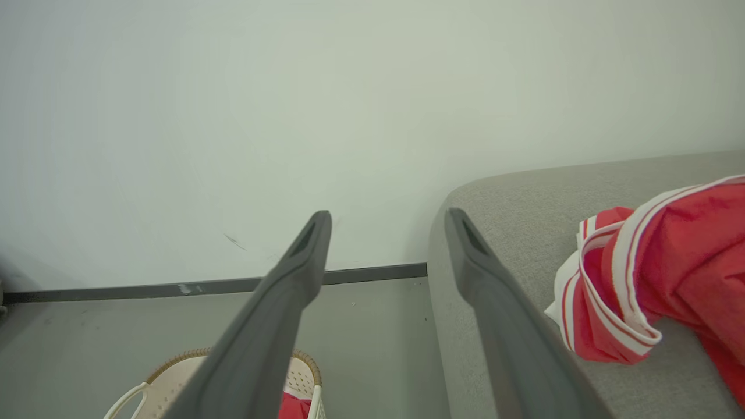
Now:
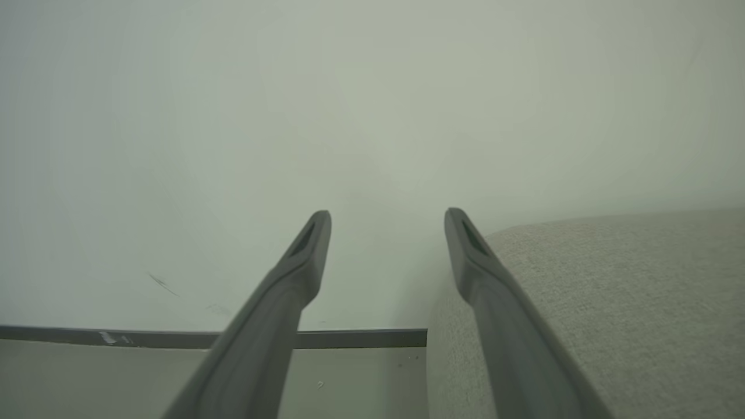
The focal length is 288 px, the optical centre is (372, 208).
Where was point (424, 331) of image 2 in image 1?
[424, 265]
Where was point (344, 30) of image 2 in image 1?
[362, 60]
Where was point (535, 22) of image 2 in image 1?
[481, 49]
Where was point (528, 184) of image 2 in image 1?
[486, 152]
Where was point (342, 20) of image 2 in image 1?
[361, 53]
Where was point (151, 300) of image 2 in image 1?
[222, 255]
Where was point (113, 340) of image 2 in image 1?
[188, 290]
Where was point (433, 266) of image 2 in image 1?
[427, 214]
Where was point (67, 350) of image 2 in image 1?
[151, 302]
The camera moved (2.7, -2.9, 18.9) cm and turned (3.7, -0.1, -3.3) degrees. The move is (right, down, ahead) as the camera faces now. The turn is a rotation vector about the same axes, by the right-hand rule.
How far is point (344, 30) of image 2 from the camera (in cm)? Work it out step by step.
In image 1: (362, 60)
Lens distortion: small
Corrected for the turn = (362, 60) rotated by (-3.7, 0.1, 3.3) degrees = (371, 82)
Parallax in y = 82 - 30 = 52 px
Pixels from centre = 82 - 208 = -126 px
Depth = (focal length × move down - pixels from centre × move ahead) / parallax = (288 × (-2.9) - (-126) × 18.9) / 52 = (-835.2 - (-2381.4)) / 52 = 1546.2 / 52 = 29.7 cm
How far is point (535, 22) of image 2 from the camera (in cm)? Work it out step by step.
In image 1: (481, 49)
Lens distortion: small
Corrected for the turn = (481, 49) rotated by (-3.7, 0.1, 3.3) degrees = (486, 79)
Parallax in y = 79 - 22 = 57 px
Pixels from centre = 79 - 208 = -129 px
Depth = (focal length × move down - pixels from centre × move ahead) / parallax = (288 × (-2.9) - (-129) × 18.9) / 57 = (-835.2 - (-2438.1)) / 57 = 1602.9 / 57 = 28.1 cm
